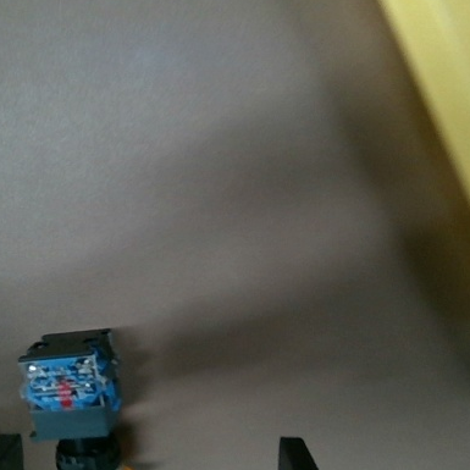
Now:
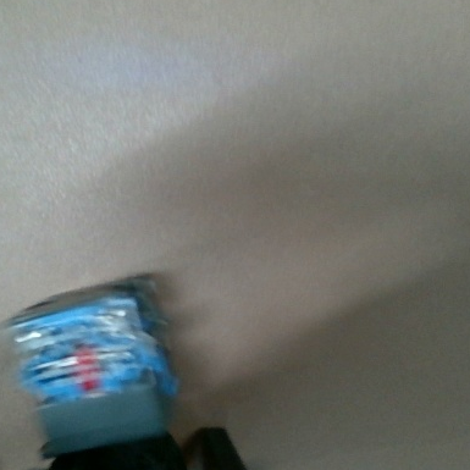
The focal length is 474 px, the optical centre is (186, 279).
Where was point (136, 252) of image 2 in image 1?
[118, 307]
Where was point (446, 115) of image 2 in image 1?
[316, 235]
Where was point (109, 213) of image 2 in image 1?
[101, 281]
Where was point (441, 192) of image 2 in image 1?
[313, 281]
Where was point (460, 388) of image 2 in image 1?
[325, 402]
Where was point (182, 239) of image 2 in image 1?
[148, 301]
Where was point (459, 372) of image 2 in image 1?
[324, 392]
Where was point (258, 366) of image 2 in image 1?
[196, 382]
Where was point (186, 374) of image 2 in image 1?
[149, 385]
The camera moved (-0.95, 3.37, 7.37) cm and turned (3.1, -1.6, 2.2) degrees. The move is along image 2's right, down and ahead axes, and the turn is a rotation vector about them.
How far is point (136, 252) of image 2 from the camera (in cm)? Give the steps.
In image 1: (118, 307)
Lens distortion: small
Corrected for the turn = (118, 307) rotated by (-3.1, 1.6, -2.2) degrees = (133, 335)
Parallax in y = 335 − 252 = 83 px
Pixels from centre = 335 − 279 = 56 px
Depth = (focal length × move down − pixels from centre × move ahead) / parallax = (474 × 3.37 − 56 × 7.37) / 83 = (1597.38 − 412.72) / 83 = 1184.66 / 83 = 14.3 cm
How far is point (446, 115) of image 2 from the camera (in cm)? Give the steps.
In image 1: (316, 235)
Lens distortion: small
Corrected for the turn = (316, 235) rotated by (-3.1, 1.6, -2.2) degrees = (329, 255)
Parallax in y = 255 − 115 = 140 px
Pixels from centre = 255 − 279 = -24 px
Depth = (focal length × move down − pixels from centre × move ahead) / parallax = (474 × 3.37 − (-24) × 7.37) / 140 = (1597.38 − (-176.88)) / 140 = 1774.26 / 140 = 12.7 cm
